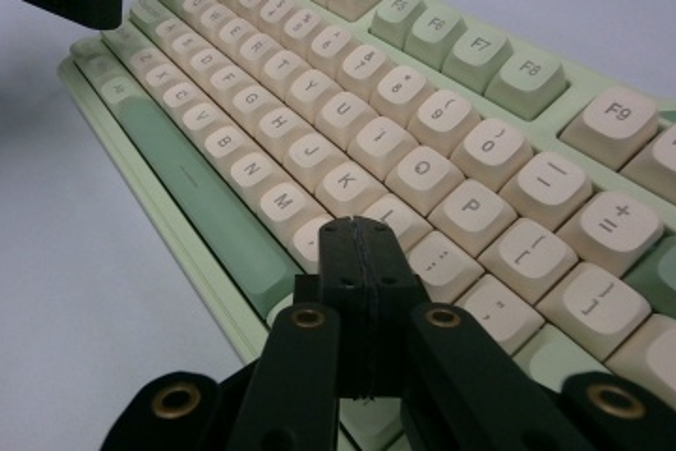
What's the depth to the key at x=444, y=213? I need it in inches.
Looking through the camera, the key at x=444, y=213 is about 4.6 in away.
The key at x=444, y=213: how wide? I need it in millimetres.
In reality, the key at x=444, y=213 is 17 mm wide.
